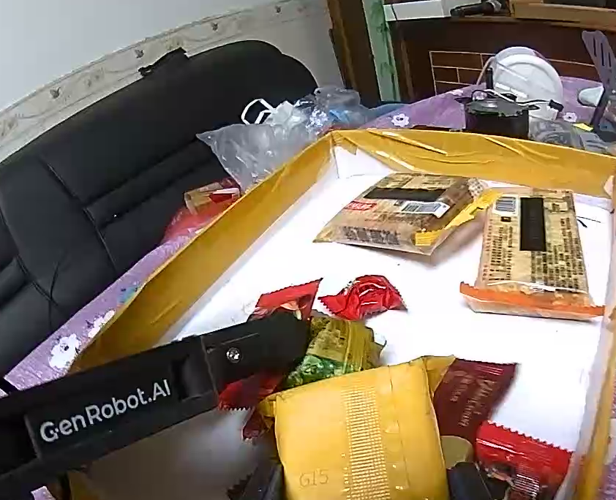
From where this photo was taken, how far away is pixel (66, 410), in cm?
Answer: About 7.5 centimeters
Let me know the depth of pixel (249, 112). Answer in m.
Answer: About 1.292 meters
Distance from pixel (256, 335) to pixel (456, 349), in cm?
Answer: About 10.0 centimeters
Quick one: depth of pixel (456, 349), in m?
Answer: About 0.197 meters
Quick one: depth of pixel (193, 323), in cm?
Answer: About 26.5 centimeters
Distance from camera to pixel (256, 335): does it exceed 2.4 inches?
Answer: Yes
